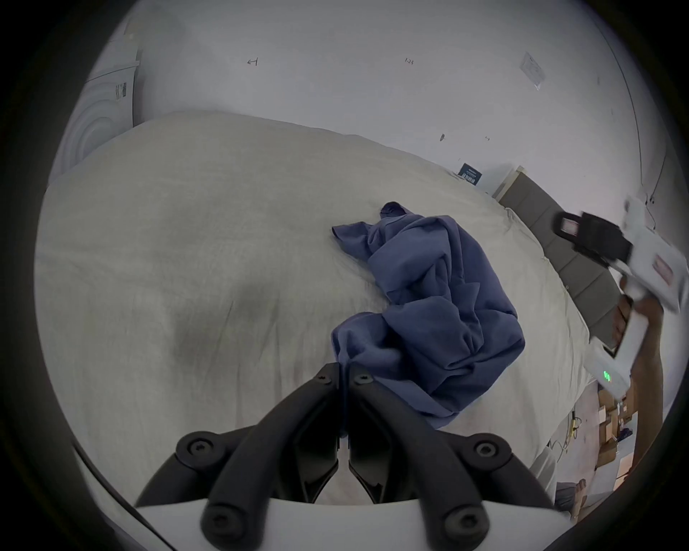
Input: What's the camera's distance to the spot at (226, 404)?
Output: Roughly 12.3 centimeters.
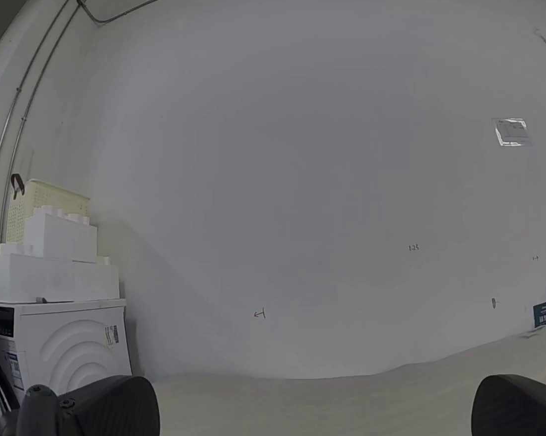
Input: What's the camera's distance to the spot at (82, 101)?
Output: Roughly 168.4 centimeters.
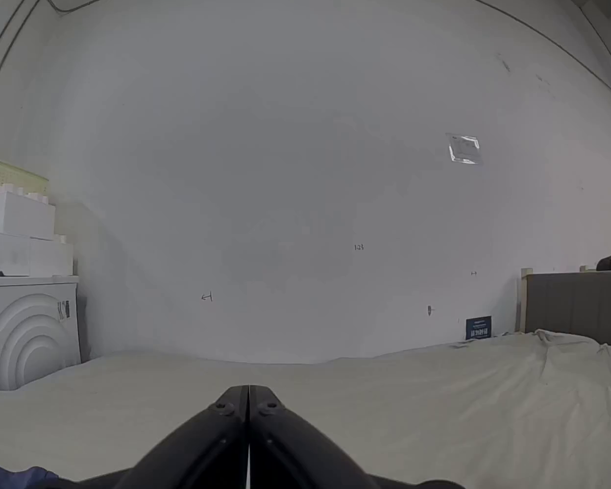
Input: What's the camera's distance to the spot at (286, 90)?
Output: Roughly 124.5 centimeters.
